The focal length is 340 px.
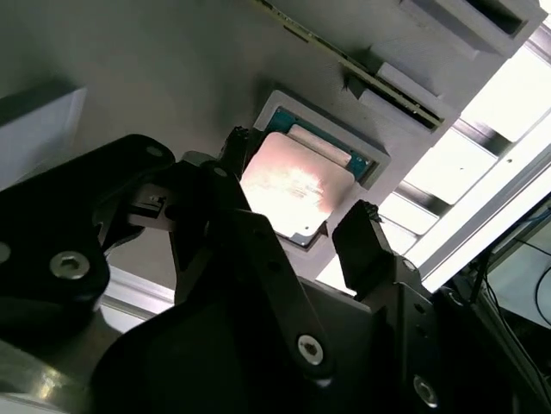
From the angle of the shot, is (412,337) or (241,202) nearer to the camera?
(412,337)

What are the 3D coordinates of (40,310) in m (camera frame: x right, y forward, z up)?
(-0.038, 0.055, -0.017)

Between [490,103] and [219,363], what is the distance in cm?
15.4

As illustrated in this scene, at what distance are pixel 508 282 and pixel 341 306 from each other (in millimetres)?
1343

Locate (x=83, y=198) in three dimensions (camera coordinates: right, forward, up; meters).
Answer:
(-0.043, 0.077, 0.001)

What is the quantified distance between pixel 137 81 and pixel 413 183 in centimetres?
13.6

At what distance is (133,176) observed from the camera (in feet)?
0.297

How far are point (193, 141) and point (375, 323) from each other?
4.27 inches

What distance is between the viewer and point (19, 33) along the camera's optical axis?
13.1cm

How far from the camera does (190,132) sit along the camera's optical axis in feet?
0.497

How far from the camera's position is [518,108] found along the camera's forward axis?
0.149 metres

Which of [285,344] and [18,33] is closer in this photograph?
[285,344]

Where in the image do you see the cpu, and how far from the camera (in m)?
(294, 185), 0.147 m

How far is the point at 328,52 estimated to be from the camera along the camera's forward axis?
0.116 metres

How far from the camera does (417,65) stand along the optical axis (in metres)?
0.134

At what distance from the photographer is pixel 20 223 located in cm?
6.4

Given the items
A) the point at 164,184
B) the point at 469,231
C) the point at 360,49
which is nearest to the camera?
the point at 164,184

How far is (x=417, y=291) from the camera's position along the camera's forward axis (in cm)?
10.5
